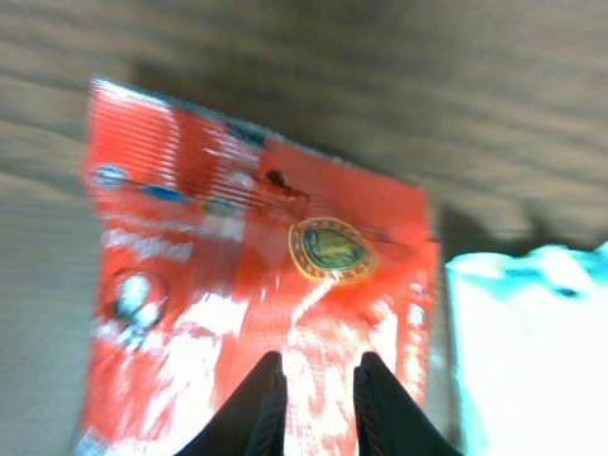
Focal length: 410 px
the point at x=14, y=437 range from camera (cm)	15.4
the point at x=604, y=351 z distance from camera (cm)	14.5
sensor-to-point at x=331, y=112 distance (cm)	14.9
the point at x=142, y=29 depth (cm)	13.9
dist the point at x=331, y=112 to the point at x=552, y=47 (cm)	9.0
the point at x=14, y=348 distance from the point at x=142, y=29 (cm)	12.1
the point at x=552, y=47 depth estimate (cm)	15.4
depth reading for the point at x=14, y=348 (cm)	15.0
